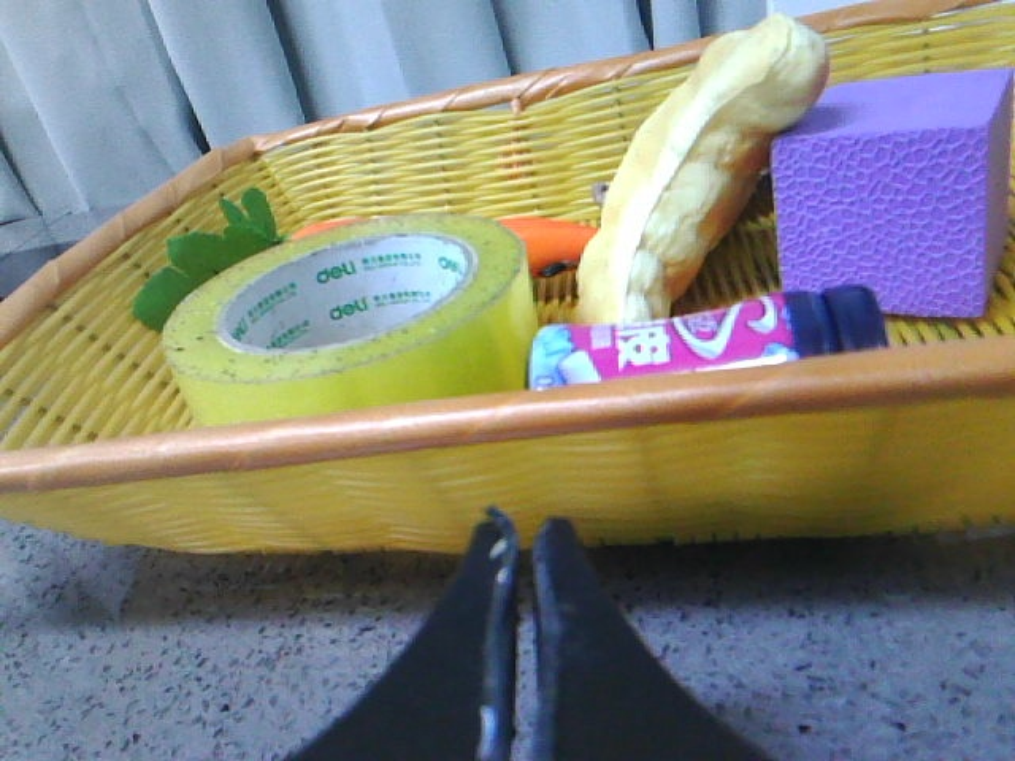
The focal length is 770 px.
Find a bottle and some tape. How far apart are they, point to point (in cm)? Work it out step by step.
Bottle: at (773, 328), depth ≈ 17.3 cm
Tape: at (302, 332), depth ≈ 27.6 cm
Difference across the image ≈ 13.3 cm
Depth difference = 27.6 - 17.3 = 10.3 cm
Distance = √(difference across the image² + depth difference²) = √(13.3² + 10.3²) = 16.8 cm
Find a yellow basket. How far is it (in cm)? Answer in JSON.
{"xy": [893, 439], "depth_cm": 13.6}
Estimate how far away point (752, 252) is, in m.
0.314
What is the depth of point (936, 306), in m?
0.241
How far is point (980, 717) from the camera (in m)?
0.147
